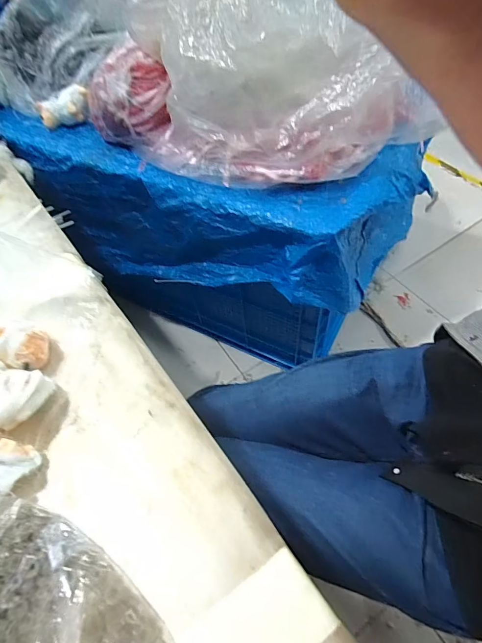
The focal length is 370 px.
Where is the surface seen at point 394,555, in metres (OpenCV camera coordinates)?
(0.133, 0.203, 0.318)

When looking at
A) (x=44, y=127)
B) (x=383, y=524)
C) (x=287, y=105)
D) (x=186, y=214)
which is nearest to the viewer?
(x=383, y=524)

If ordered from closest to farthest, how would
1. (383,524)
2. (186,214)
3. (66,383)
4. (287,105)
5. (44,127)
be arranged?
(66,383)
(383,524)
(287,105)
(186,214)
(44,127)

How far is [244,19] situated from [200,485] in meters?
0.62

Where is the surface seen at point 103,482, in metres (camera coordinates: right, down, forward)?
(-0.091, 0.107, 0.243)

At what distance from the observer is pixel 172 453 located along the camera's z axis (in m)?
0.25

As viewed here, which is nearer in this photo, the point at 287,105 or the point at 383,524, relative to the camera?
the point at 383,524

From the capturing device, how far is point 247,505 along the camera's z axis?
22.7 cm

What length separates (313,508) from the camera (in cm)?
35.6

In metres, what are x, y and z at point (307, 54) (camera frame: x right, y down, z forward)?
(0.100, -0.403, 0.555)

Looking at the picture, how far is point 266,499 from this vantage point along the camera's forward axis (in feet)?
1.23

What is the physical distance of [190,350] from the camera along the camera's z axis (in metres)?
1.11

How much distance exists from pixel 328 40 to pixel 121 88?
0.38m

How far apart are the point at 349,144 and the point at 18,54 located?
32.12 inches

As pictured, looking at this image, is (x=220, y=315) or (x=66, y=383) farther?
(x=220, y=315)

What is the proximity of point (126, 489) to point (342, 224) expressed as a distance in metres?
0.53

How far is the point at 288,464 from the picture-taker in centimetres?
39.8

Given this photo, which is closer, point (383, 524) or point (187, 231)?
point (383, 524)

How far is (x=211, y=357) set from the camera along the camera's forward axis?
109.6 cm

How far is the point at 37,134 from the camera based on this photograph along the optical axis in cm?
85.4

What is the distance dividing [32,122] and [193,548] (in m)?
1.02

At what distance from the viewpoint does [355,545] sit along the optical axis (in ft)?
1.09

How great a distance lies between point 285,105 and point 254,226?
0.22 meters
